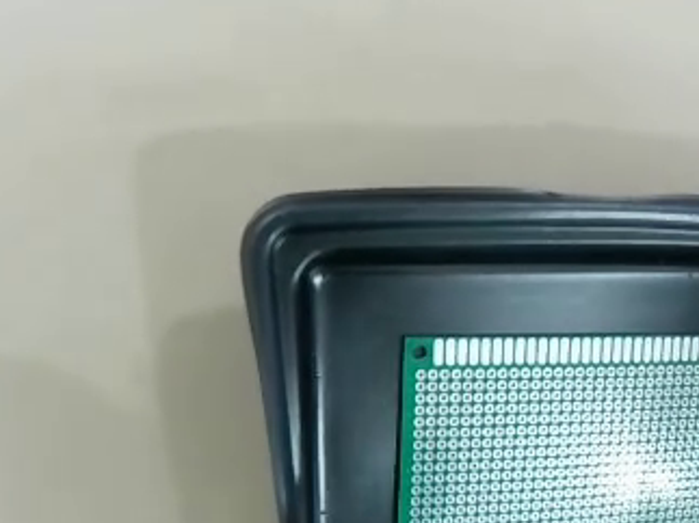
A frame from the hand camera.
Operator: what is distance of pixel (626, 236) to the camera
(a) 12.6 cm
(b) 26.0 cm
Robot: (a)
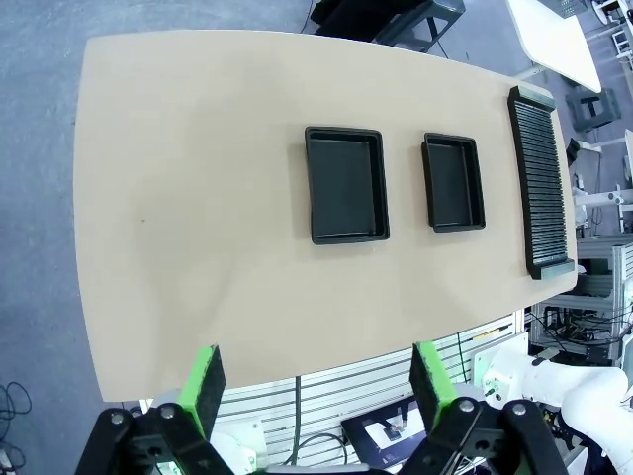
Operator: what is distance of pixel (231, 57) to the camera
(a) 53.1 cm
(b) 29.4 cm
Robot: (a)
